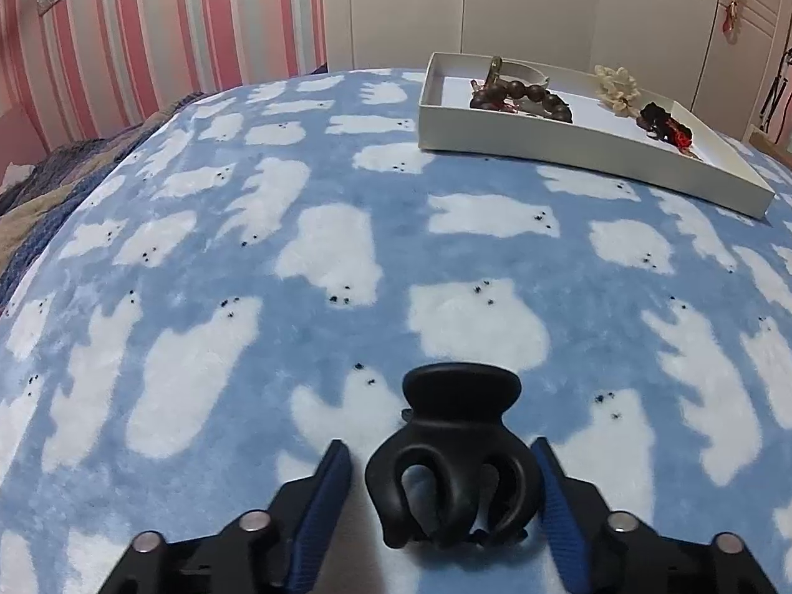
(1) Point to a bear-print blanket, then give the depth in millimeters. Return JSON.
Solution: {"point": [338, 248], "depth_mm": 185}
(2) Give the pixel coordinates of the white tray. Return JSON.
Solution: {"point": [594, 142]}
